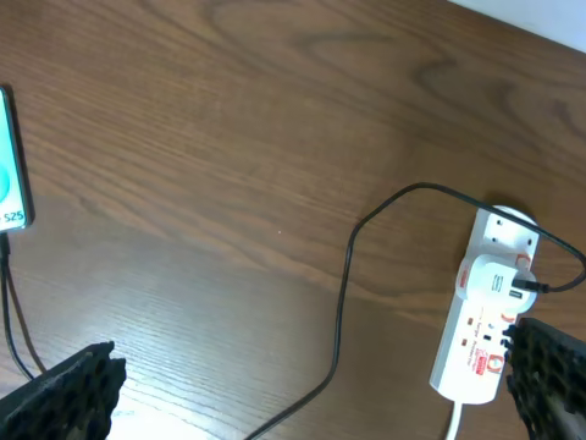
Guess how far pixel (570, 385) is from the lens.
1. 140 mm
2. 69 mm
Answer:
2
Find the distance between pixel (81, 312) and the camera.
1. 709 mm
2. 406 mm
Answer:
2
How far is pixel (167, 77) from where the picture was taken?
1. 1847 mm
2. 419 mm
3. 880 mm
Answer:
2
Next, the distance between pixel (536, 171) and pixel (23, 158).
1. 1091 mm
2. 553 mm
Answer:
2
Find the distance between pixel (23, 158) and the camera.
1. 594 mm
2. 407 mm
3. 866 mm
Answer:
2
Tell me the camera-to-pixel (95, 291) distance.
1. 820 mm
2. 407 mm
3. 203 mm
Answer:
2
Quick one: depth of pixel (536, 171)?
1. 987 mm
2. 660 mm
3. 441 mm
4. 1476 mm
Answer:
3
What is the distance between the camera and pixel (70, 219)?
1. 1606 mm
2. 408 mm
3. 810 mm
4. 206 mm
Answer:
2
